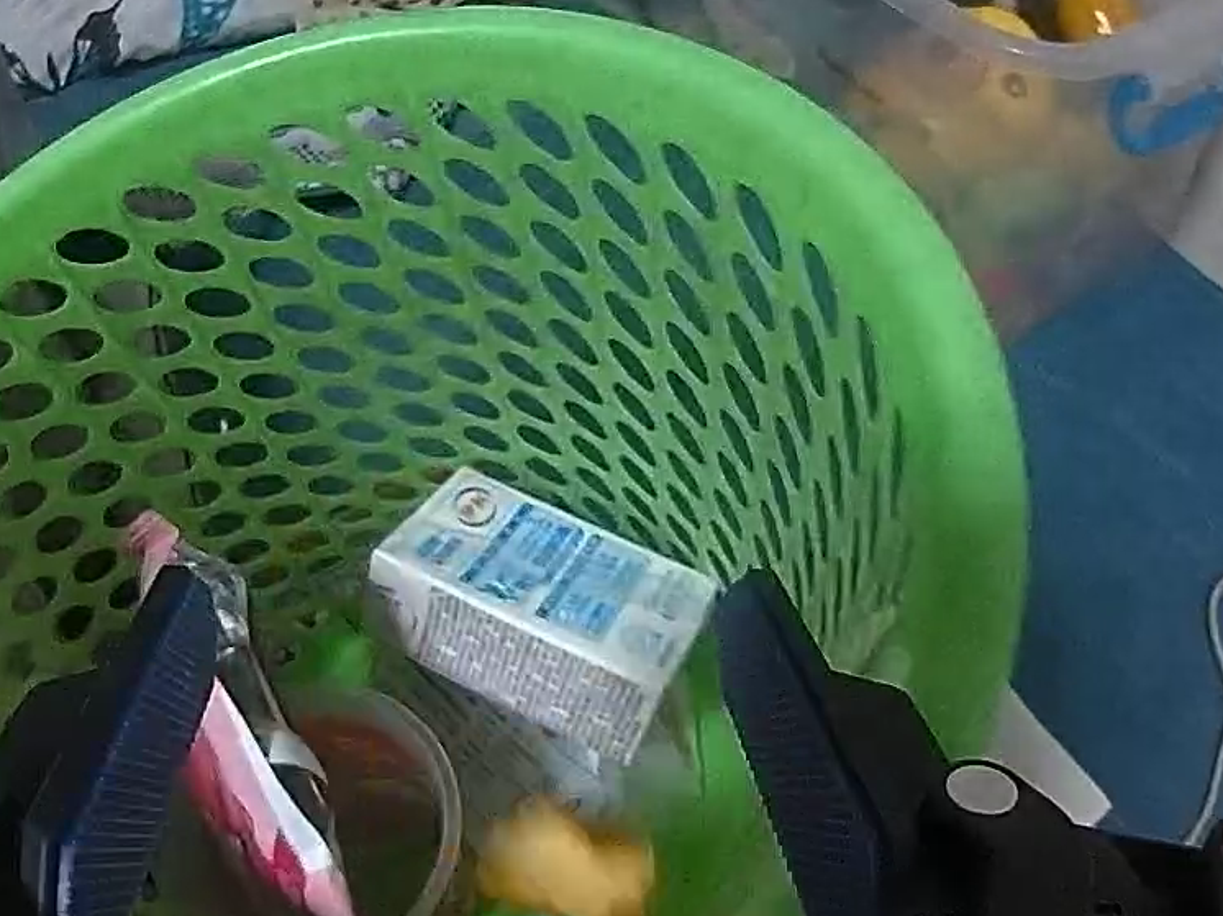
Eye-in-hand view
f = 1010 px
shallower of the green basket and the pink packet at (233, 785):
The pink packet
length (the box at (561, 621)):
104 millimeters
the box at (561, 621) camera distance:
312 millimeters
